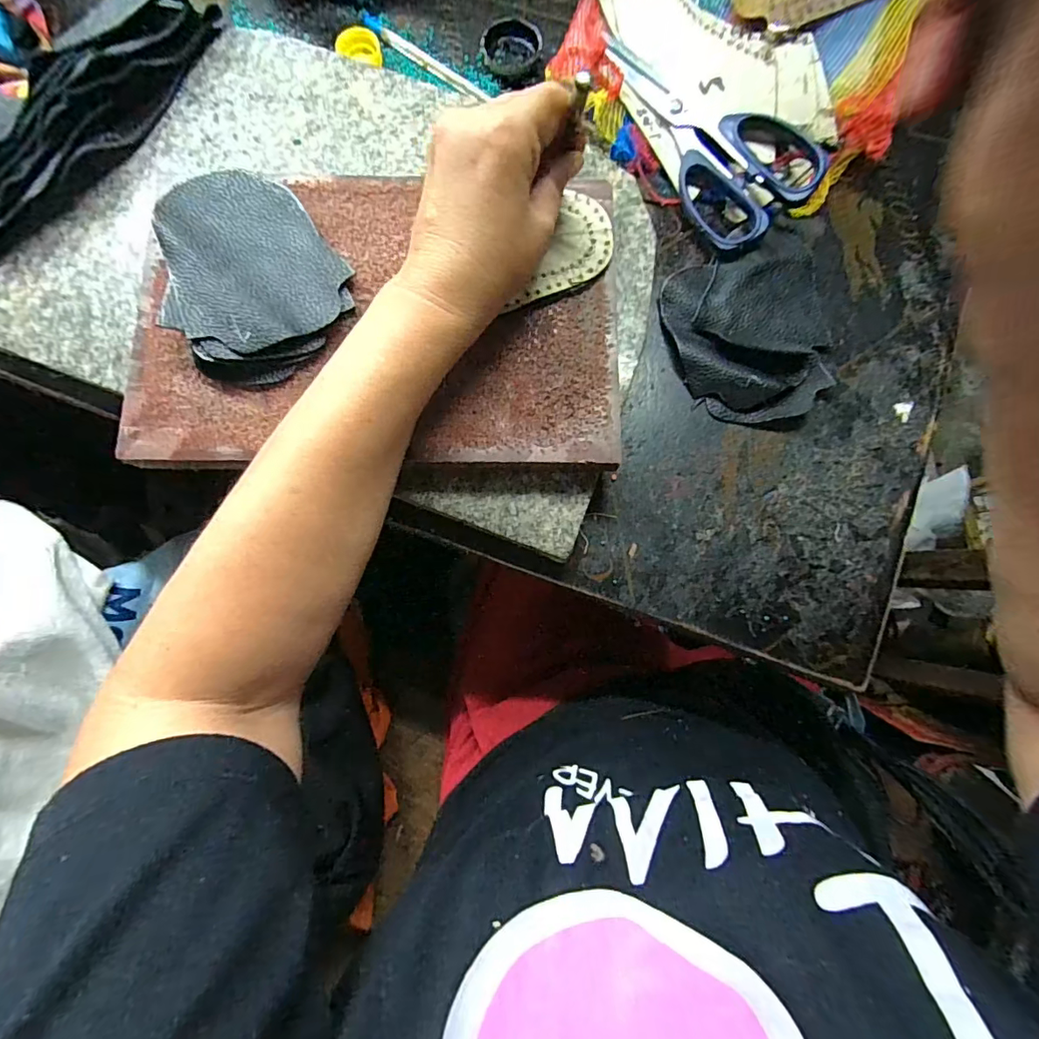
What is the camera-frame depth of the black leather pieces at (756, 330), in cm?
32.5
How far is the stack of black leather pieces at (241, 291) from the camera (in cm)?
27.9
